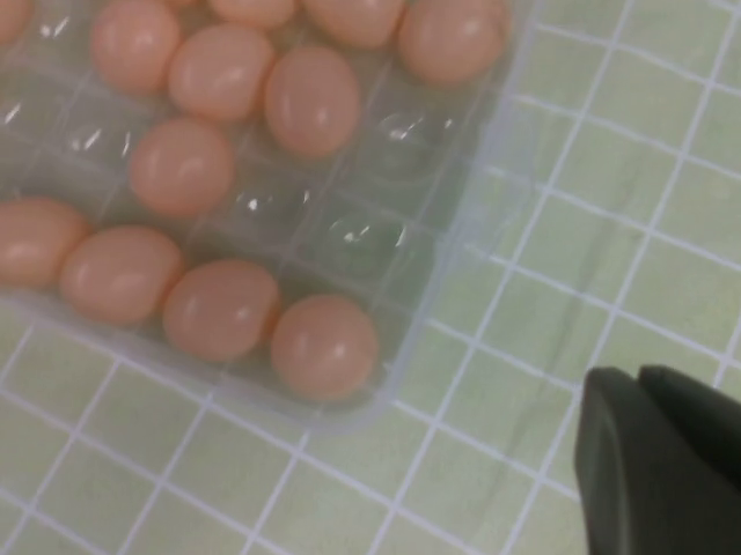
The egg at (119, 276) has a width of 4.3 centimetres.
